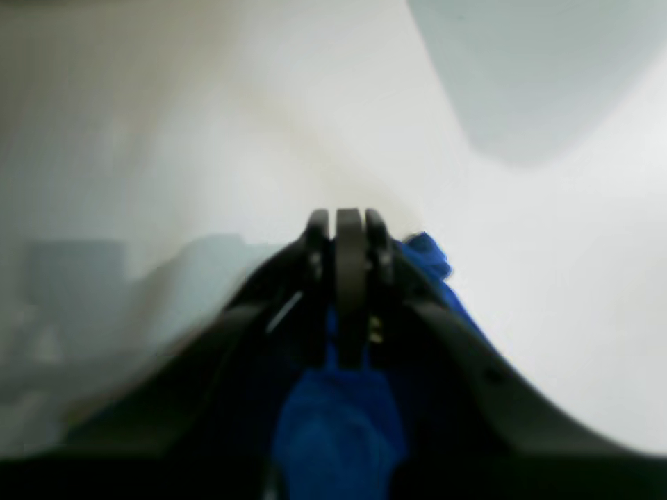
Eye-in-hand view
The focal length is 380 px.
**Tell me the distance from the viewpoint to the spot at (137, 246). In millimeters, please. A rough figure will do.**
Roughly 215 millimetres.

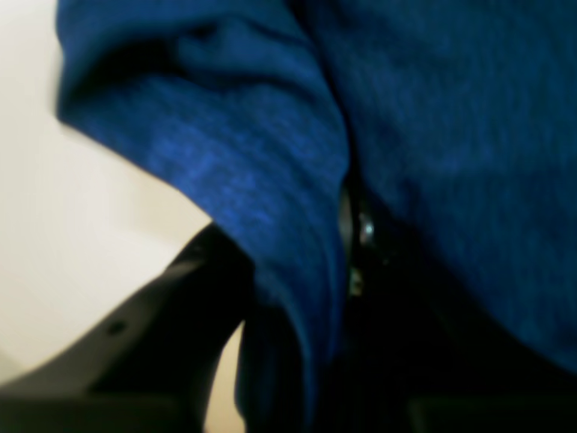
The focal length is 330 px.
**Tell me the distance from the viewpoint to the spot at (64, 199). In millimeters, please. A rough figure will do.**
Roughly 160 millimetres.

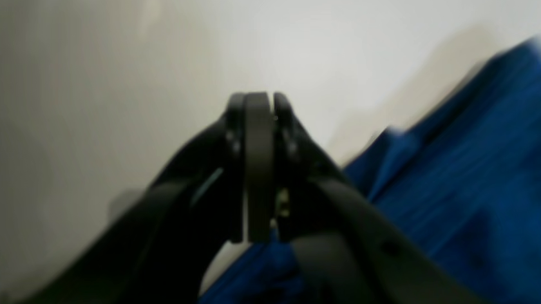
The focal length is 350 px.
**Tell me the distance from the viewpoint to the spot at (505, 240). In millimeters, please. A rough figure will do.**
Roughly 139 millimetres.

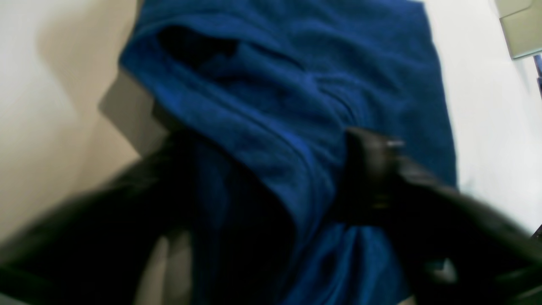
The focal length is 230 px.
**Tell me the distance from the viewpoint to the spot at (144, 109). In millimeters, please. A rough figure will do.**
Roughly 89 millimetres.

